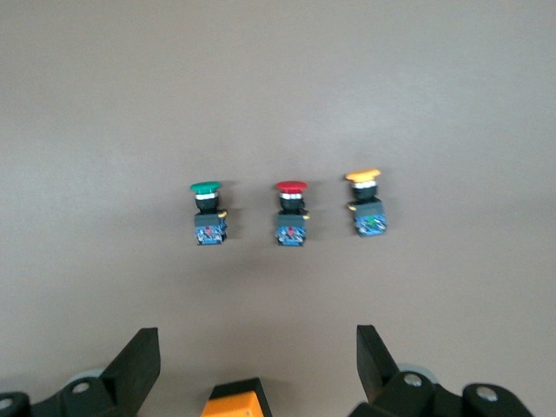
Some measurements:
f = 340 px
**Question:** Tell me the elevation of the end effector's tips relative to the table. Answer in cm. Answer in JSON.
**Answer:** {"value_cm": 28}

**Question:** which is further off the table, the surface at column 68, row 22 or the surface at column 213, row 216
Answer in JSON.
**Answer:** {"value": "surface at column 213, row 216"}

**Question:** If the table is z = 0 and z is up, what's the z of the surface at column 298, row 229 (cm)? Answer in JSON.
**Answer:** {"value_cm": 3}

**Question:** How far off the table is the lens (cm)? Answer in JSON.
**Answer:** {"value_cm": 43}

